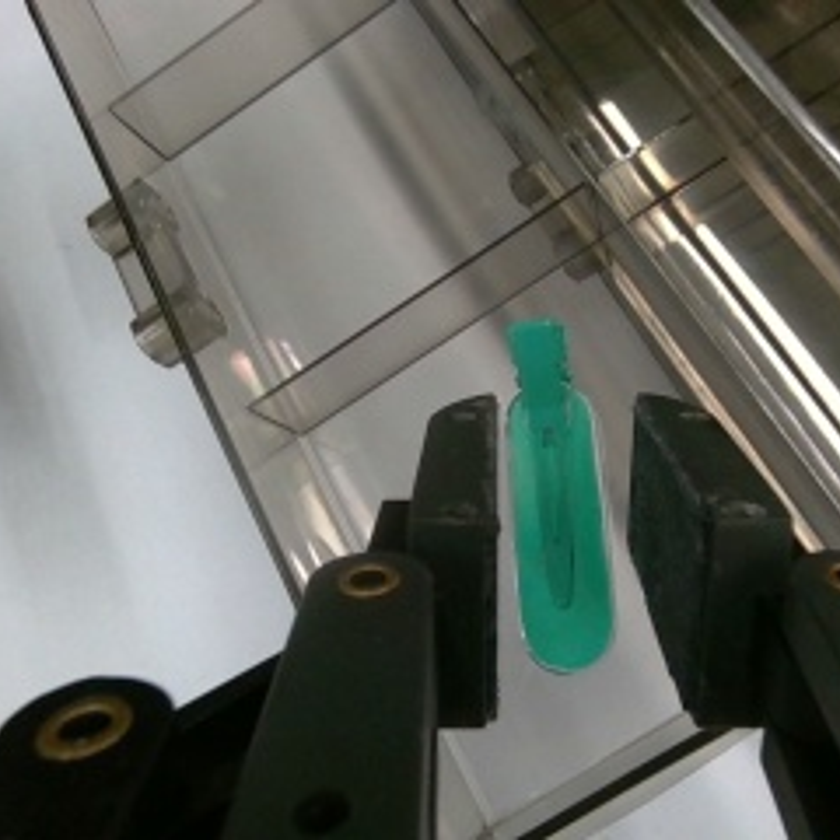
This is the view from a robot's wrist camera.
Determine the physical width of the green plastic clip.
About 1.1 centimetres
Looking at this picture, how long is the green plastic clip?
About 4.4 centimetres
